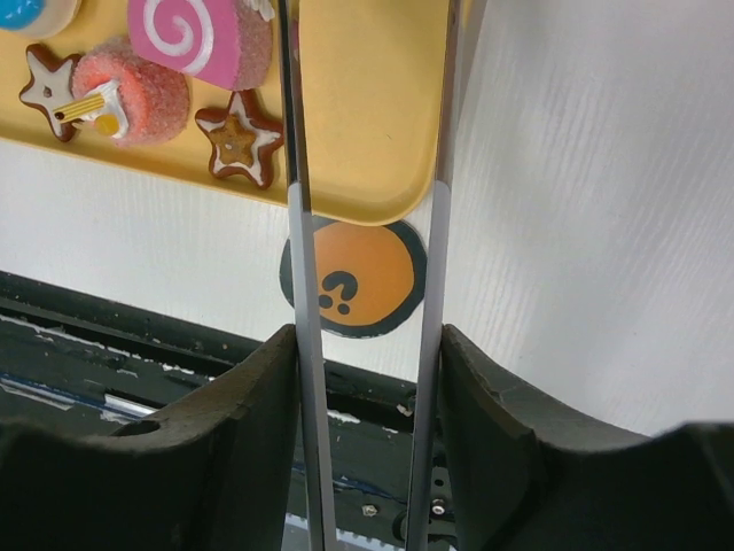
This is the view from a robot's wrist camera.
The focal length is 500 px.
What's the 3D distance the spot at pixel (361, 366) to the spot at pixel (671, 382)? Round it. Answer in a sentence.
The actual distance between the spot at pixel (361, 366) and the spot at pixel (671, 382) is close to 18 cm.
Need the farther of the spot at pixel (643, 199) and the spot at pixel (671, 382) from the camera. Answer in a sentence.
Between the spot at pixel (671, 382) and the spot at pixel (643, 199), the one that lies farther from the camera is the spot at pixel (671, 382).
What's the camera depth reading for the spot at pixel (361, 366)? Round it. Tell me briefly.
The spot at pixel (361, 366) sits 32 cm from the camera.
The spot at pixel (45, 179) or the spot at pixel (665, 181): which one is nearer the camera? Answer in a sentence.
Of the spot at pixel (45, 179) and the spot at pixel (665, 181), the lower depth value goes to the spot at pixel (665, 181).
